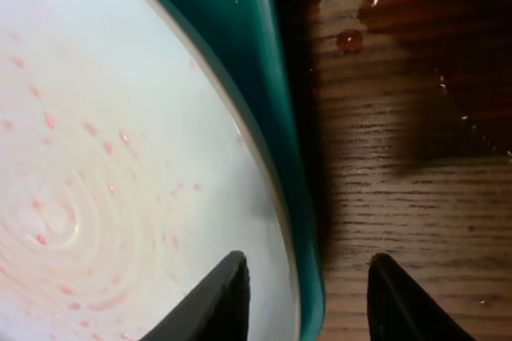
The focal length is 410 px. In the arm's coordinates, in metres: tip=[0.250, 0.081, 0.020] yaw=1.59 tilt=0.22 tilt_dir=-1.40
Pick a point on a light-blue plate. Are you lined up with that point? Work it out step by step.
Light-blue plate: at (59, 152)
Spot straight below the gripper: (314, 245)
Offset right in the picture: about -0.078 m
Offset up in the picture: about 0.012 m
Picture right, in the arm's axes = (cos(yaw), sin(yaw)) = (cos(1.59), sin(1.59)) = (-0.019, 1.000)
Picture up, in the arm's axes = (-sin(yaw), cos(yaw)) = (-1.000, -0.019)
Move = offset right * picture right + offset up * picture up = -0.078 * (-0.019, 1.000) + 0.012 * (-1.000, -0.019) = (-0.011, -0.078) m
New position = tip + move = (0.250, 0.081) + (-0.011, -0.078) = (0.239, 0.003) m
Distance to move = sqrt((-0.011)^2 + (-0.078)^2) = 0.079 m
Lined up (within 0.02 m)? 0.079 >= 0.02, so no
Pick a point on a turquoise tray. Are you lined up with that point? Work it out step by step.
Turquoise tray: at (254, 49)
Spot straight below the gripper: (314, 245)
Offset right in the picture: about -0.018 m
Offset up in the picture: about 0.045 m
Picture right, in the arm's axes = (cos(yaw), sin(yaw)) = (cos(1.59), sin(1.59)) = (-0.019, 1.000)
Picture up, in the arm's axes = (-sin(yaw), cos(yaw)) = (-1.000, -0.019)
Move = offset right * picture right + offset up * picture up = -0.018 * (-0.019, 1.000) + 0.045 * (-1.000, -0.019) = (-0.045, -0.019) m
New position = tip + move = (0.250, 0.081) + (-0.045, -0.019) = (0.205, 0.062) m
Distance to move = sqrt((-0.045)^2 + (-0.019)^2) = 0.049 m
Lined up (within 0.02 m)? 0.049 >= 0.02, so no
